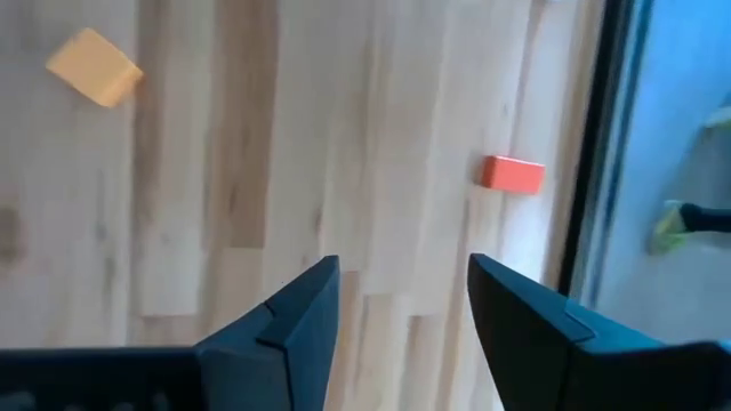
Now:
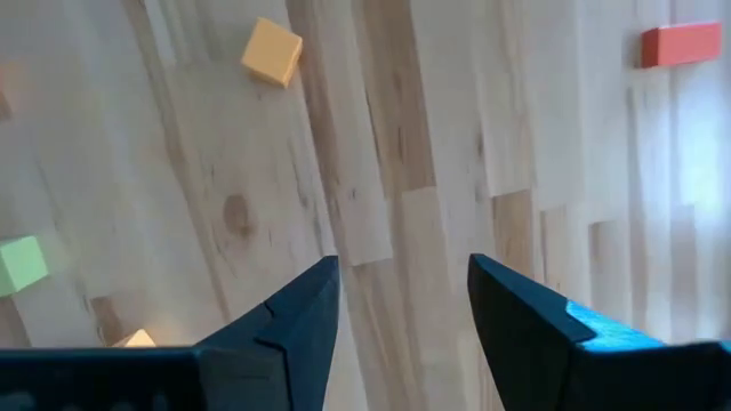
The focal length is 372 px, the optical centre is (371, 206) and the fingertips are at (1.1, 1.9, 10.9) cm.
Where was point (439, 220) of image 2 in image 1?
[258, 285]
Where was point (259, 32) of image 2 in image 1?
[81, 43]
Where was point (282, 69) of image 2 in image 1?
[99, 89]
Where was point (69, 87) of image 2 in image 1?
out of view
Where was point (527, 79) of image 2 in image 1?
[378, 170]
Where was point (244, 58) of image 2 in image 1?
[52, 63]
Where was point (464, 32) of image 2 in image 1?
[326, 113]
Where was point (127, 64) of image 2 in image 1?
out of view
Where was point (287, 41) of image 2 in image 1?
[116, 61]
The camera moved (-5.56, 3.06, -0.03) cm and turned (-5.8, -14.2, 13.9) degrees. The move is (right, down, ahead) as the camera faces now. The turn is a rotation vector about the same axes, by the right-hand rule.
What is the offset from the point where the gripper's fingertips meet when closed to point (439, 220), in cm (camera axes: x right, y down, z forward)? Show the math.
In image 1: (258, 285)
Lens distortion: small
Corrected for the turn = (258, 285) rotated by (5.8, 14.2, -13.9) degrees = (370, 257)
Parallax in x = 370 - 439 = -69 px
Pixels from centre = 370 - 371 = -1 px
Depth = (focal length * move right - pixels from centre * move ahead) / parallax = (372 * (-5.56) - (-1) * (-0.03)) / (-69) = (-2068.32 - 0.03) / (-69) = -2068.35 / (-69) = 30.0 cm
Right of the camera = (x - centre x) * depth / focal length = (439 - 371) * 30.0 / 372 = 5.5 cm
Down from the camera = (y - centre y) * depth / focal length = (220 - 206) * 30.0 / 372 = 1.1 cm
Offset = (right, down, depth) - fingertips = (5.5, 1.1, 30.0) - (1.1, 1.9, 10.9) = (4.4, -0.8, 19.1) cm
Would the fingertips close on that exact spot? no
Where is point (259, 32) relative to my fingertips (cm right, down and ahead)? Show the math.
In image 1: (81, 43)
Lens distortion: small
Corrected for the turn = (81, 43) rotated by (5.8, 14.2, -13.9) degrees = (170, 82)
Parallax in x = 170 - 259 = -89 px
Pixels from centre = 170 - 371 = -201 px
Depth = (focal length * move right - pixels from centre * move ahead) / parallax = (372 * (-5.56) - (-201) * (-0.03)) / (-89) = (-2068.32 - 6.03) / (-89) = -2074.35 / (-89) = 23.3 cm
Right of the camera = (x - centre x) * depth / focal length = (259 - 371) * 23.3 / 372 = -7.0 cm
Down from the camera = (y - centre y) * depth / focal length = (32 - 206) * 23.3 / 372 = -10.9 cm
Offset = (right, down, depth) - fingertips = (-7.0, -10.9, 23.3) - (1.1, 1.9, 10.9) = (-8.1, -12.8, 12.4) cm
Would the fingertips close on that exact spot? no
